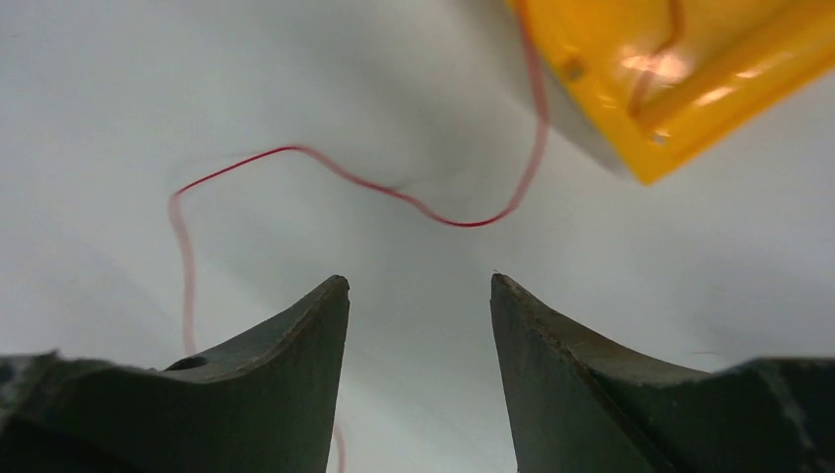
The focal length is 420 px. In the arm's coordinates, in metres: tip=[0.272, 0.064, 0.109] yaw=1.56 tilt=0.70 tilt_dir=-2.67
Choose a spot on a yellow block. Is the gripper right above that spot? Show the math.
Yellow block: pixel (670, 69)
Spot straight below the gripper: (485, 224)
Error right in the picture ≈ 0.081 m
Error up in the picture ≈ 0.079 m
Picture right, in the arm's axes = (cos(yaw), sin(yaw)) = (cos(1.56), sin(1.56)) = (0.011, 1.000)
Picture up, in the arm's axes = (-sin(yaw), cos(yaw)) = (-1.000, 0.011)
Move = error right · picture right + error up · picture up = 0.081 · (0.011, 1.000) + 0.079 · (-1.000, 0.011) = (-0.078, 0.082) m
Target = tip + move = (0.272, 0.064) + (-0.078, 0.082) = (0.194, 0.146) m
Length of the move = √((-0.078)² + 0.082²) = 0.113 m
Lined up (within 0.02 m)? 0.113 ≥ 0.02, so no
